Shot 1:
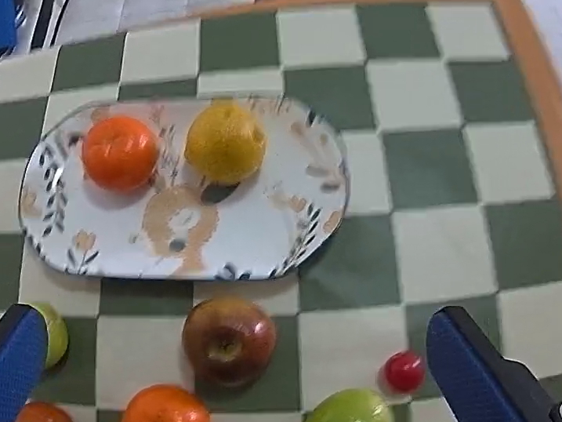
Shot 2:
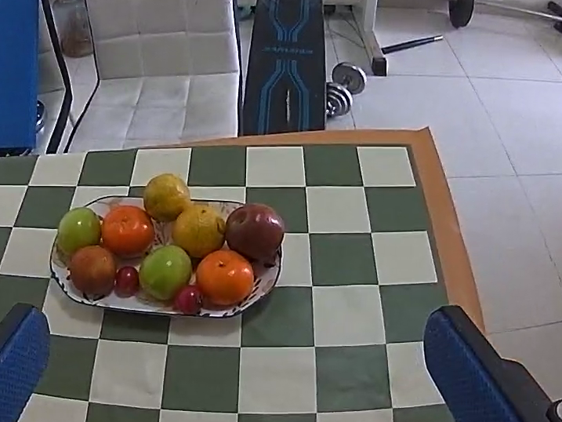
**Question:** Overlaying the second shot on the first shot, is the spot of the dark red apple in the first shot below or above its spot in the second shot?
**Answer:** Below

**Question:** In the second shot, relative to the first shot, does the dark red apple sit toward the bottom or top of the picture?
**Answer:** Top

